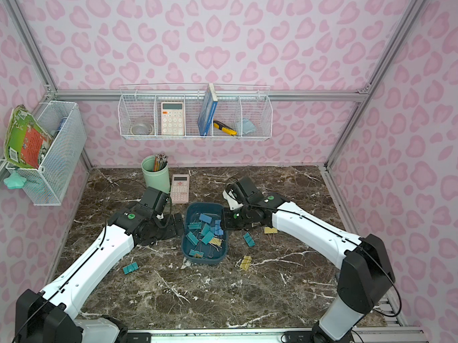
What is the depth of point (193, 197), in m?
1.114
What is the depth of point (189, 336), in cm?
78.3
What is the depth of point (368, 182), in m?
1.022
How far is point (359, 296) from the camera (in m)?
0.460
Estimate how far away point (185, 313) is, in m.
0.811
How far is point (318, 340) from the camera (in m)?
0.659
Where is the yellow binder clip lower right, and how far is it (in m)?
(247, 259), 0.914 m
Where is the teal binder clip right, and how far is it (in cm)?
(250, 241), 95.9 cm
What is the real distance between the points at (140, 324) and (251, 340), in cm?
34.9
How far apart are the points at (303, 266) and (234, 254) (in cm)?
25.1
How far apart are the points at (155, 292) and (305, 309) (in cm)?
49.7
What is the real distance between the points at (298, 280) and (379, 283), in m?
0.426
